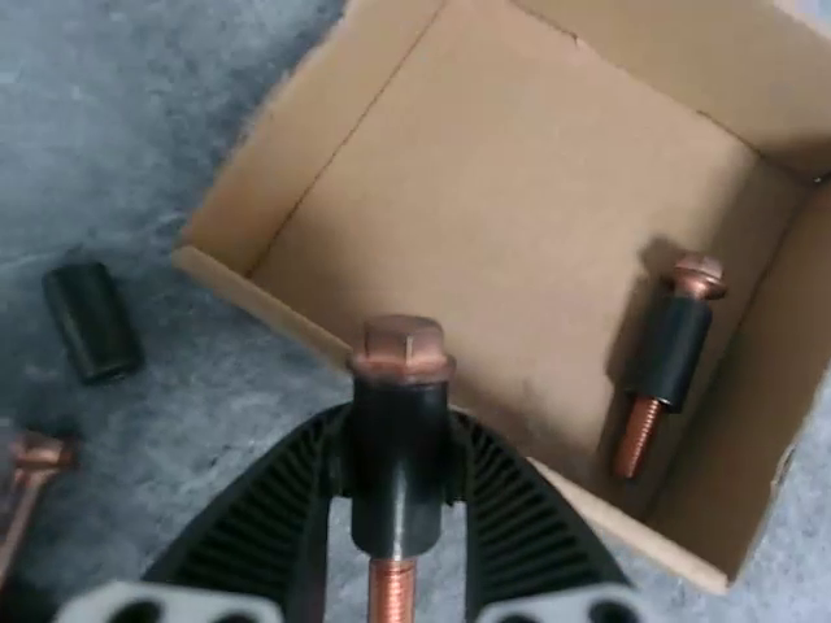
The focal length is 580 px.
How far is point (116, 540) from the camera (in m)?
0.179
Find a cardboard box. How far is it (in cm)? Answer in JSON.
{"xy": [494, 222], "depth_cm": 21.5}
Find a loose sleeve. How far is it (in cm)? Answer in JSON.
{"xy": [91, 322], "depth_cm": 18.0}
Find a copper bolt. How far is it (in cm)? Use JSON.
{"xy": [26, 480], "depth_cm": 17.1}
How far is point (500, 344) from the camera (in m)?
0.204
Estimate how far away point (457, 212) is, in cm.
21.5
